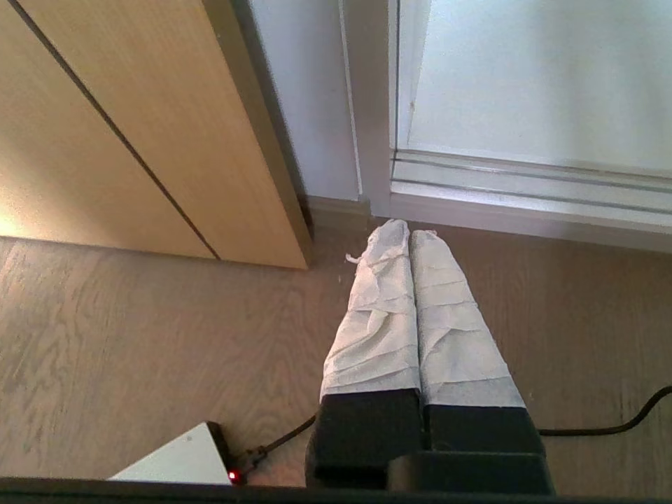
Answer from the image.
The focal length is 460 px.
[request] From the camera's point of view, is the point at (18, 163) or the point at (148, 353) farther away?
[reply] The point at (148, 353)
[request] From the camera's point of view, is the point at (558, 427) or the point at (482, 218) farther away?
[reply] The point at (482, 218)
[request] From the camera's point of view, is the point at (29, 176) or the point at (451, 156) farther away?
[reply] The point at (451, 156)
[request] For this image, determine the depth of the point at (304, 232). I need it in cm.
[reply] Approx. 69.5 centimetres
